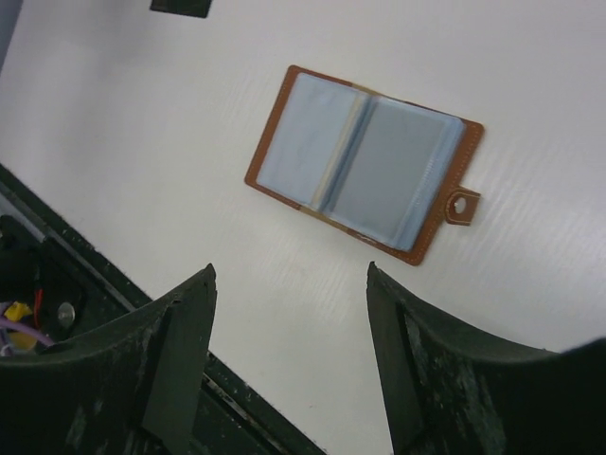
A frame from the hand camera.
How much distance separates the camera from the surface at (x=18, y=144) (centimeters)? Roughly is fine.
Roughly 49 cm.

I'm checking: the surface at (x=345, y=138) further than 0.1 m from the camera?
yes

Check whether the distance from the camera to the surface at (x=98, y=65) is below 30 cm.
no

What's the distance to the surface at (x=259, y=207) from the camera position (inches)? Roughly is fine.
Looks like 13 in.

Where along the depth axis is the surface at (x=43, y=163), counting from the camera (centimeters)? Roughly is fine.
Roughly 46 cm.

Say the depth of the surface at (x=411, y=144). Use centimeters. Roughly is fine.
That's 25 cm.

